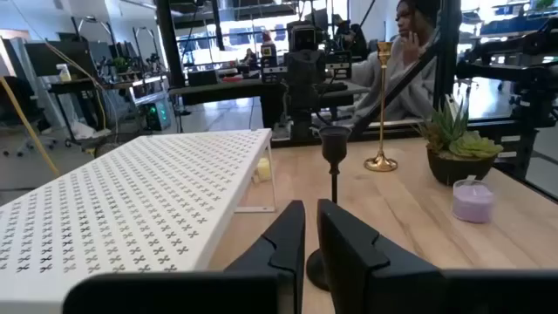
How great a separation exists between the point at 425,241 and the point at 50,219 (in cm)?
40.3

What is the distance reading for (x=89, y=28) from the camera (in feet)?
14.133

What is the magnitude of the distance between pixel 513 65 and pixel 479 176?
540mm

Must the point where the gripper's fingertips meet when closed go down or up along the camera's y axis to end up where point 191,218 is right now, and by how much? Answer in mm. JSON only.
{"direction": "down", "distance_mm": 24}

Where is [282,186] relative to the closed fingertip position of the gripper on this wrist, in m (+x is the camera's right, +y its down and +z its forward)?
(-0.007, 0.033, 0.447)

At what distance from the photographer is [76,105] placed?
4111 mm

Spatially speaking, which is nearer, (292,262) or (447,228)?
(292,262)

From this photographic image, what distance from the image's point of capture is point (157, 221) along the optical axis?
0.678 ft

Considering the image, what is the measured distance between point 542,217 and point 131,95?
525.6 centimetres

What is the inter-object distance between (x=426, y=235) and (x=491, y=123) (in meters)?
0.534

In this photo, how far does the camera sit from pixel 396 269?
0.188ft

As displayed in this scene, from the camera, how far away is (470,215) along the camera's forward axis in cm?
38.7

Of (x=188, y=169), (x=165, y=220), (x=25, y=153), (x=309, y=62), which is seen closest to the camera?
(x=165, y=220)

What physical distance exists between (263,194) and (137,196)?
295 millimetres

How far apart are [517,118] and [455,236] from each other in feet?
1.896

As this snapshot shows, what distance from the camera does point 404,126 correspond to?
79.5 cm

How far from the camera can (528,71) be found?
71.2 centimetres

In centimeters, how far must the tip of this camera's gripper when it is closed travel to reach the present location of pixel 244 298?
7.5

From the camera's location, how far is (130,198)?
24.8 centimetres

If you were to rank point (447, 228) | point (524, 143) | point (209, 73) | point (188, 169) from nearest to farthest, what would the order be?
point (188, 169)
point (447, 228)
point (524, 143)
point (209, 73)

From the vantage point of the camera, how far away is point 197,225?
0.198 meters

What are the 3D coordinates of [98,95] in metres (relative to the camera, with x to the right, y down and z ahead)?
(-2.621, -0.924, 4.019)

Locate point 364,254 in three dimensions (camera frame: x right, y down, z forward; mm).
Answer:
(19, 22, 64)

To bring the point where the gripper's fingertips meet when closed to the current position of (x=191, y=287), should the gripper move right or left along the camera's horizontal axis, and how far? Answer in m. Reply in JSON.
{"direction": "left", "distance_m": 0.021}

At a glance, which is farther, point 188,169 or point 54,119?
point 54,119

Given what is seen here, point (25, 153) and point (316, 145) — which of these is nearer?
point (316, 145)

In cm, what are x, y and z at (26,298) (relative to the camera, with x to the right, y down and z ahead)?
(-13.4, 7.3, 14.7)
